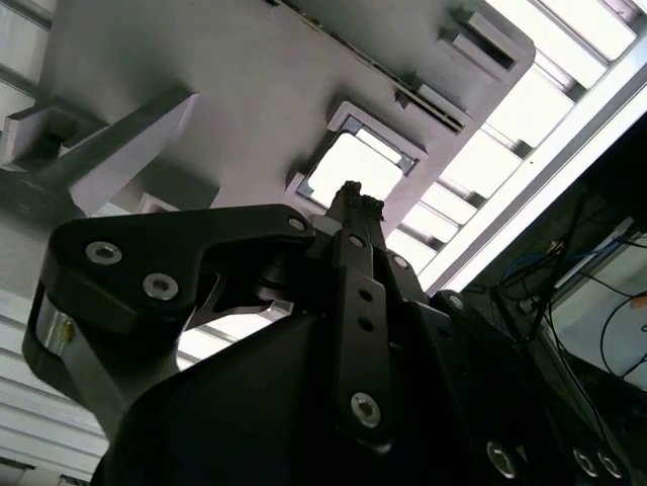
**camera to the spot at [275, 44] distance pls**
It's about 20.4 centimeters away.

**camera to the spot at [354, 16] distance pls**
It's about 19.7 centimeters away.

**camera to the spot at [376, 102] distance pls**
It's about 21.9 centimeters away.

